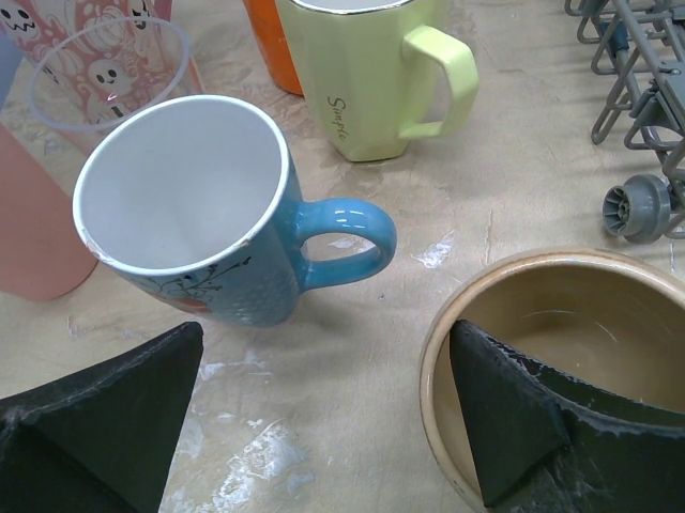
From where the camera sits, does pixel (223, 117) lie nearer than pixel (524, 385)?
Nope

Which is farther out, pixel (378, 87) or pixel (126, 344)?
pixel (126, 344)

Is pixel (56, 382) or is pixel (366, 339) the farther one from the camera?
pixel (366, 339)

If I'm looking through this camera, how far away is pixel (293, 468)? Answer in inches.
8

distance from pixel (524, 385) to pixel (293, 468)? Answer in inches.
6

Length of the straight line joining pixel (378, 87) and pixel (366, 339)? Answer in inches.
5

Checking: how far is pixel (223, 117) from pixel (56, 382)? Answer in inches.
5

